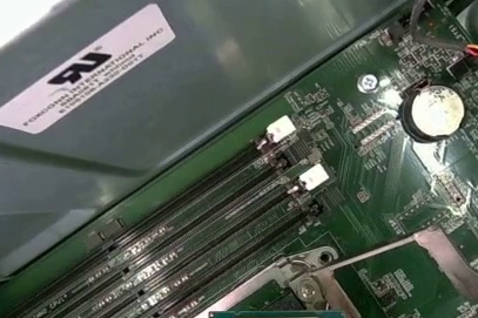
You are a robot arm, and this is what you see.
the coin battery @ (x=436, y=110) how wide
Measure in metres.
0.024m
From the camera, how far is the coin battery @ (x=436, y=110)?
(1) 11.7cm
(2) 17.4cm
(2)
